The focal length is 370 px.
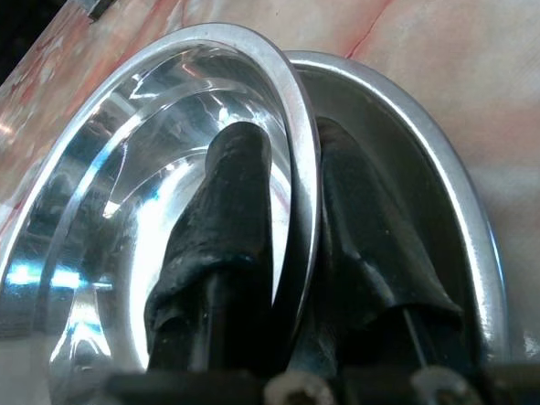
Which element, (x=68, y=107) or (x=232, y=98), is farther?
(x=68, y=107)

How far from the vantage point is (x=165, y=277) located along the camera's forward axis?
2.42 inches

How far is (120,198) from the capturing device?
0.562ft

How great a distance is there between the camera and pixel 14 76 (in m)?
0.74

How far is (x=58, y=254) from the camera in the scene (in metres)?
0.17

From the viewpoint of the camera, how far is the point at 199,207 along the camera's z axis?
0.06 meters

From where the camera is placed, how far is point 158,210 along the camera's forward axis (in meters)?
0.17

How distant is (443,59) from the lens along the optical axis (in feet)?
0.43

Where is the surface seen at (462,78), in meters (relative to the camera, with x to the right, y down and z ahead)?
(0.065, -0.042, 0.124)

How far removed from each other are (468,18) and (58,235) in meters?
0.19

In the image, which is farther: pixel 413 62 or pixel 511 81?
pixel 413 62

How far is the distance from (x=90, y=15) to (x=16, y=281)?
17.96 inches

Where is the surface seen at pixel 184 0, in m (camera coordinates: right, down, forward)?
(-0.076, -0.179, 0.324)

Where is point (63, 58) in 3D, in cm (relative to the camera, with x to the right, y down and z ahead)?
(-28.7, -20.0, 51.3)

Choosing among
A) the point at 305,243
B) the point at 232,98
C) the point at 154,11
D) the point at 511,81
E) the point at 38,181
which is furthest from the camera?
the point at 154,11

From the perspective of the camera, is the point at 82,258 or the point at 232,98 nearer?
the point at 232,98

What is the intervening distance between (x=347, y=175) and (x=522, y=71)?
0.09 metres

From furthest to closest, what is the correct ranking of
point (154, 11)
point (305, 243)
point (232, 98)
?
1. point (154, 11)
2. point (232, 98)
3. point (305, 243)

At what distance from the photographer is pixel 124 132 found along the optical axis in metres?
0.16

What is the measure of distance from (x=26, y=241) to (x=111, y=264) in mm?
35

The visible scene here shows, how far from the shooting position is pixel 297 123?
7.8cm

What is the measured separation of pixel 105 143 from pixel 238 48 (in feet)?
0.29

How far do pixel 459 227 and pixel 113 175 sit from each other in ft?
0.47
